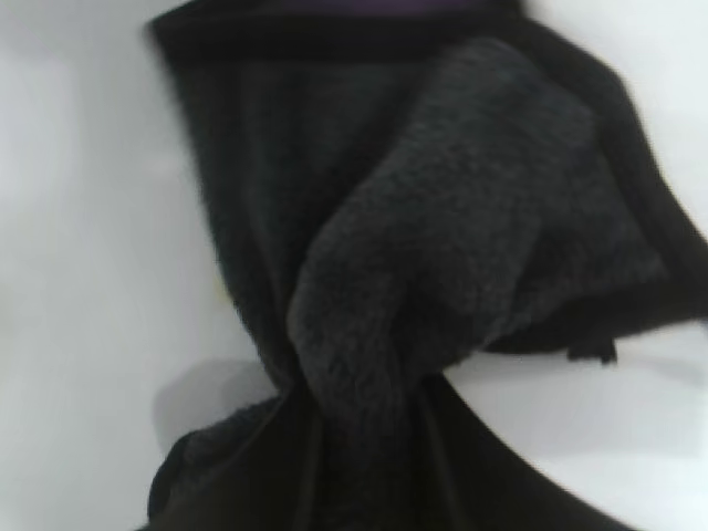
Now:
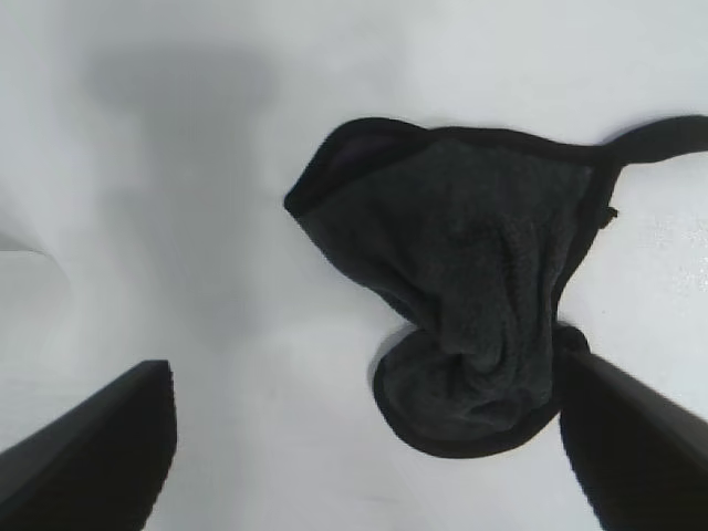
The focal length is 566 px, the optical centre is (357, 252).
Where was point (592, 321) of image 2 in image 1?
out of view
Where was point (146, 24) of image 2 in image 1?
out of view
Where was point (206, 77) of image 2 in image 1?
out of view
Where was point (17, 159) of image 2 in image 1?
out of view
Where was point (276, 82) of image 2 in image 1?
out of view
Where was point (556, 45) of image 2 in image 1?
out of view
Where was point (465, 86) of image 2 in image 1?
out of view
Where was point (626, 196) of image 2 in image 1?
out of view
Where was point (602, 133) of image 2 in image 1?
out of view
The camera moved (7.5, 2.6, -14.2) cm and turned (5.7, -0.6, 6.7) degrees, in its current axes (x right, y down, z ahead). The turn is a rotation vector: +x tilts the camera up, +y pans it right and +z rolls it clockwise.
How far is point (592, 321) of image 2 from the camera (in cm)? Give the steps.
Match in image 1: out of view, so can't triangulate
Estimated depth ≈ 23.8 cm
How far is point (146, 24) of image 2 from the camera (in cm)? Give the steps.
Match in image 1: out of view, so can't triangulate
Estimated depth ≈ 26.6 cm
